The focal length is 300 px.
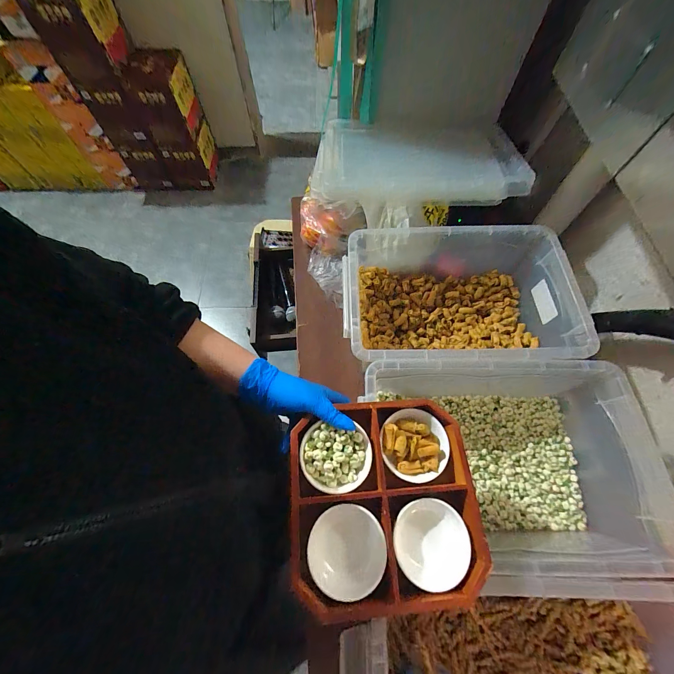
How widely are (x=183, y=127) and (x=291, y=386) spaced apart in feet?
7.352

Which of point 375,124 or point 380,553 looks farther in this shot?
point 375,124

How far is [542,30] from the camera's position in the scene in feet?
1.868

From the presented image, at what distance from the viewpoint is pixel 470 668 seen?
0.409 meters

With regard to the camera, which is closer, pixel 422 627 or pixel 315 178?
pixel 422 627

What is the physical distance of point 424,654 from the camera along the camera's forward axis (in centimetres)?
36.2

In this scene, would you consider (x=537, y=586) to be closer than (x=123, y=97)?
Yes

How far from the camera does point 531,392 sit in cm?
54.9

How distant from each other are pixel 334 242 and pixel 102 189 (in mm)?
2352

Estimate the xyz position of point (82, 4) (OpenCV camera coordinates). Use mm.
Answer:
(-1153, -1510, 1342)

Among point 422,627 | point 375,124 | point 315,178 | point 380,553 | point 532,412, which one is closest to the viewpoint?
point 380,553

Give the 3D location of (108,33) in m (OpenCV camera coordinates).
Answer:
(-1.102, -1.468, 1.429)

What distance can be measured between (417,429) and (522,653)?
0.351 metres

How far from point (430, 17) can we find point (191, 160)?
6.646 feet

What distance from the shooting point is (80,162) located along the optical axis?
1988mm

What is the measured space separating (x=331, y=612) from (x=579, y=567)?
0.983 ft

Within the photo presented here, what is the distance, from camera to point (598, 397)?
1.545ft

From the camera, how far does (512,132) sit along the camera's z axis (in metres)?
0.834

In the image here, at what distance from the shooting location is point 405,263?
67.5 cm

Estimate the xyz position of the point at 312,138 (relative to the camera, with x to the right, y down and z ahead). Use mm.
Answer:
(-194, -1542, 2302)

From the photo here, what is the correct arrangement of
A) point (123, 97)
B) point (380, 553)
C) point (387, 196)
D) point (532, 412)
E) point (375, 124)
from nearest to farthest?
point (380, 553)
point (532, 412)
point (387, 196)
point (375, 124)
point (123, 97)

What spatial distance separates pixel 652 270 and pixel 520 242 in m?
0.269

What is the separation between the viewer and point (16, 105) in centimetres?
169.1
